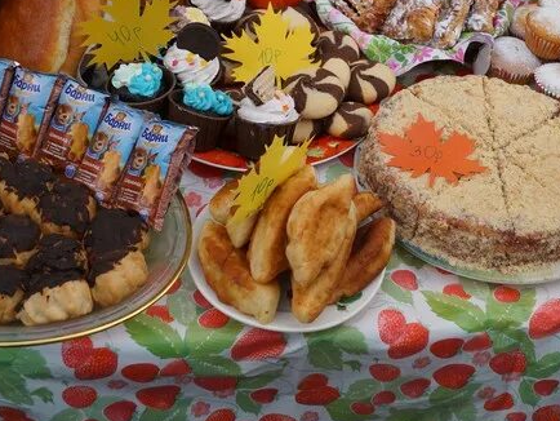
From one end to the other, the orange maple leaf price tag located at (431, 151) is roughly 0.12 meters.
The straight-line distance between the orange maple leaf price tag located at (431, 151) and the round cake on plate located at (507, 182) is 0.09 meters.
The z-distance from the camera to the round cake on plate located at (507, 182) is 1.25 meters.
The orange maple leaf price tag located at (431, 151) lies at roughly 1.25 meters from the camera.
